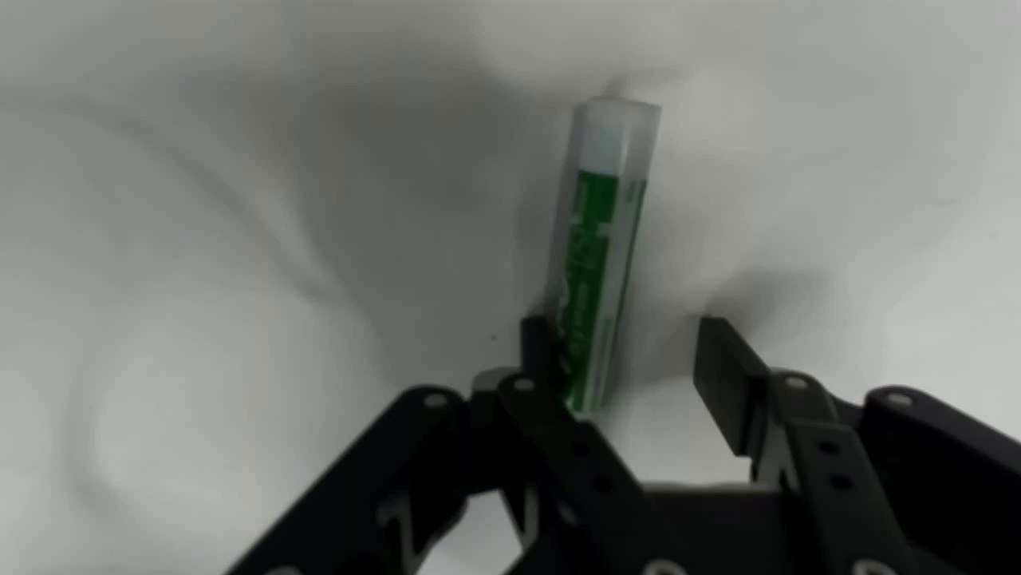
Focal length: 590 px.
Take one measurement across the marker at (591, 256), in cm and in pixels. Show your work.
Actual size ≈ 2.1 cm
Opposite edges: (551, 249), (631, 263)
Size in the image = √((631 - 551)² + (263 - 249)²) = 81 px
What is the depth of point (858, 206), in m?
0.147
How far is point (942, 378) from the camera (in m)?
0.162
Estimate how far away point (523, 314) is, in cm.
15.6
